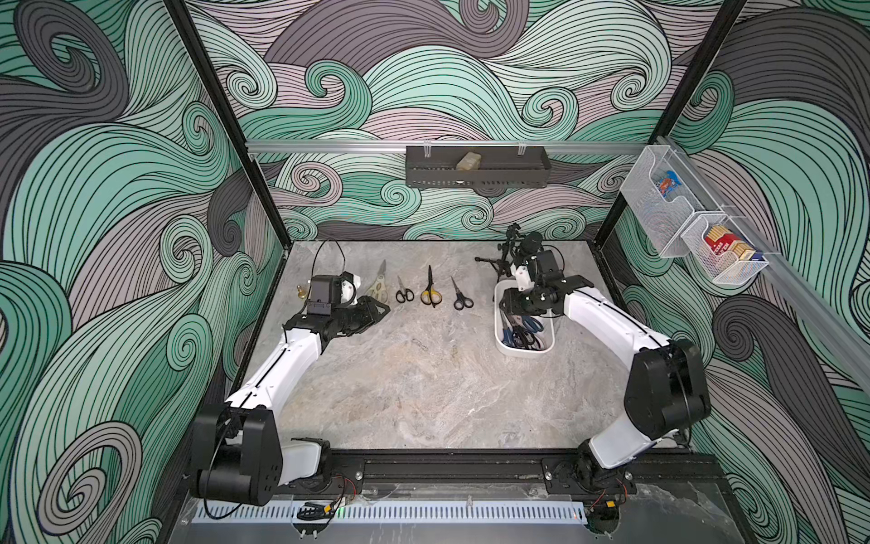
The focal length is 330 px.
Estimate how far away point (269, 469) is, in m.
0.427
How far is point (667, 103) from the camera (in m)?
0.884
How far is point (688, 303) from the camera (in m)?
0.864
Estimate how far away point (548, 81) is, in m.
0.852
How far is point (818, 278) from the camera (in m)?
0.574
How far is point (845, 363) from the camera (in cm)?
50.8
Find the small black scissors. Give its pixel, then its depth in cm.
(403, 295), 108.2 cm
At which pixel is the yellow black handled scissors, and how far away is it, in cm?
(430, 294), 107.3 cm
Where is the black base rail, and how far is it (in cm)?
(658, 474), 76.2 cm
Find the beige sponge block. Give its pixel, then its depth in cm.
(470, 161), 92.7 cm
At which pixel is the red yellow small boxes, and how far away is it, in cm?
(721, 239), 67.5 cm
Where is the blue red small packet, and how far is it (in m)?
(666, 185), 0.856 m
